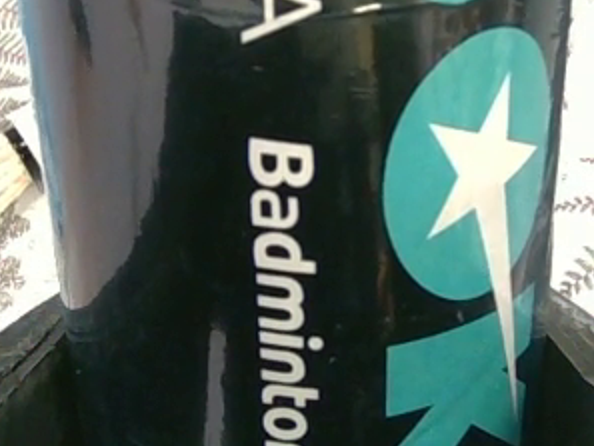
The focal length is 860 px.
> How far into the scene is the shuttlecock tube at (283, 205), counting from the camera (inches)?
3.0 inches
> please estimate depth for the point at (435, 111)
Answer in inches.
3.0 inches
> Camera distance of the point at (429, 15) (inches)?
2.8 inches
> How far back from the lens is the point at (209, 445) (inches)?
3.6 inches
